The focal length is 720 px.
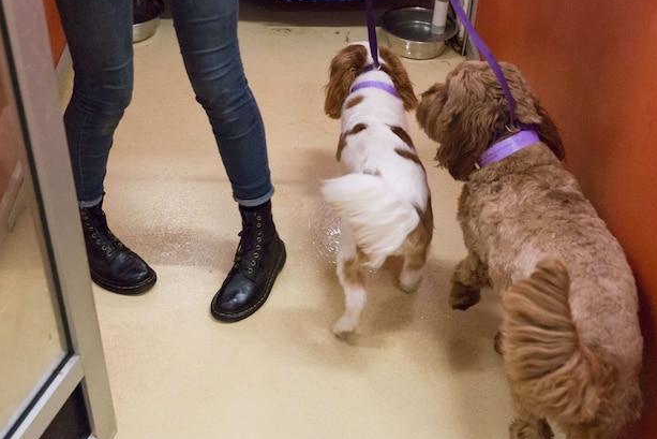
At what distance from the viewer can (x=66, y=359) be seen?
1265mm

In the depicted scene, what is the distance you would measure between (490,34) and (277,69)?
0.81 metres

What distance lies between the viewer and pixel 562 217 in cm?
137

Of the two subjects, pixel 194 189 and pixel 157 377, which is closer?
pixel 157 377

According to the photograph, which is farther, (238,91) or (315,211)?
(315,211)

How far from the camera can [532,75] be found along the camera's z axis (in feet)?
6.93

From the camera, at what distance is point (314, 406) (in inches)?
62.0

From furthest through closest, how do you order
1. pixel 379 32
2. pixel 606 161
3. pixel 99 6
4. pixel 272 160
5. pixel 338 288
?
pixel 379 32 > pixel 272 160 > pixel 338 288 > pixel 606 161 > pixel 99 6

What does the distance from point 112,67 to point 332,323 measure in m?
0.79

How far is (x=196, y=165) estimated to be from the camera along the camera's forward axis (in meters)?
2.26

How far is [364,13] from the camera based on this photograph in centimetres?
322

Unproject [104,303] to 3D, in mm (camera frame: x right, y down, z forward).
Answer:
(-556, 207, 1787)

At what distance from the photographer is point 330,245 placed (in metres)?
2.00

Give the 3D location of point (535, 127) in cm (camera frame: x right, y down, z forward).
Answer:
(45, -20, 157)

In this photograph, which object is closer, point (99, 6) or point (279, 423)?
point (99, 6)

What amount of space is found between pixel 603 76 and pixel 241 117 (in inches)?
31.4

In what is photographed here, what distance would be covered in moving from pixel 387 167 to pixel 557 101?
1.94 feet

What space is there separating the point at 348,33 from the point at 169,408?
196 centimetres

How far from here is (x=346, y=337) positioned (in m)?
1.74

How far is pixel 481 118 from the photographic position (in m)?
1.54

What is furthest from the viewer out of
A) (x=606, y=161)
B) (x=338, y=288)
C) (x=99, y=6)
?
(x=338, y=288)

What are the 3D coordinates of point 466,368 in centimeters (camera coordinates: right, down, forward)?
(32, 35, 168)

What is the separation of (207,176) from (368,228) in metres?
0.89
